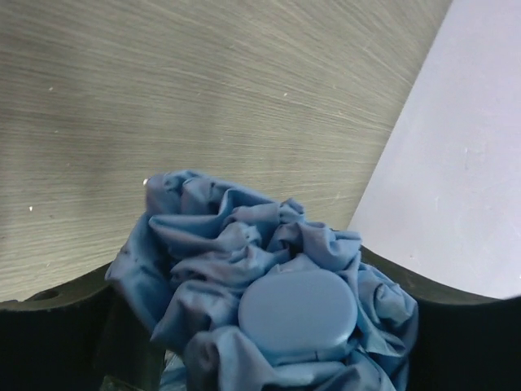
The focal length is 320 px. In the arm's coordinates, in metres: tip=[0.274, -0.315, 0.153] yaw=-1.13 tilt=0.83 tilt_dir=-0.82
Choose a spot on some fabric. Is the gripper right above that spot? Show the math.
Fabric: pixel (208, 235)
Where the gripper would land: (112, 141)
Error right in the picture ≈ -0.039 m (measured parallel to the ground, though from here the point appears right of the landing spot)
Error up in the picture ≈ 0.043 m (measured parallel to the ground, though from here the point appears below the landing spot)
Picture right, in the arm's axes = (cos(yaw), sin(yaw)) = (cos(-1.13), sin(-1.13)) = (0.427, -0.904)
Picture up, in the arm's axes = (-sin(yaw), cos(yaw)) = (0.904, 0.427)
Move = error right × picture right + error up × picture up = -0.039 × (0.427, -0.904) + 0.043 × (0.904, 0.427) = (0.022, 0.054) m
Target = tip + move = (0.274, -0.315) + (0.022, 0.054) = (0.296, -0.261) m
Distance to move = √(0.022² + 0.054²) = 0.058 m
Lined up (within 0.02 m)? 0.058 ≥ 0.02, so no
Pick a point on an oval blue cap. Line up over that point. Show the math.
Oval blue cap: pixel (295, 314)
Where the gripper would land: (112, 141)
Error right in the picture ≈ -0.042 m (measured parallel to the ground, though from here the point appears right of the landing spot)
Error up in the picture ≈ 0.043 m (measured parallel to the ground, though from here the point appears below the landing spot)
Picture right, in the arm's axes = (cos(yaw), sin(yaw)) = (cos(-1.13), sin(-1.13)) = (0.427, -0.904)
Picture up, in the arm's axes = (-sin(yaw), cos(yaw)) = (0.904, 0.427)
Move = error right × picture right + error up × picture up = -0.042 × (0.427, -0.904) + 0.043 × (0.904, 0.427) = (0.021, 0.056) m
Target = tip + move = (0.274, -0.315) + (0.021, 0.056) = (0.295, -0.259) m
Distance to move = √(0.021² + 0.056²) = 0.060 m
Lined up before the move (within 0.02 m)? 0.060 ≥ 0.02, so no
